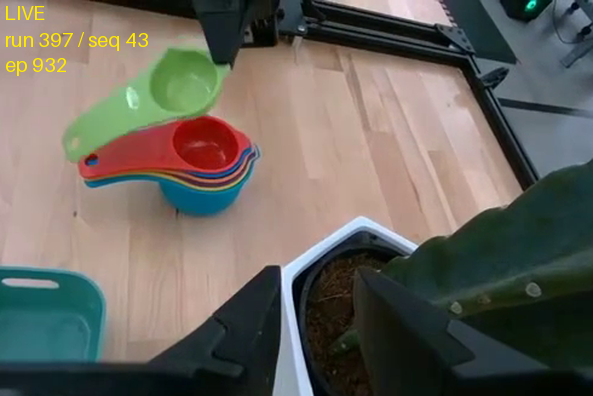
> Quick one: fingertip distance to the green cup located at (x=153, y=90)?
About 22.7 centimeters
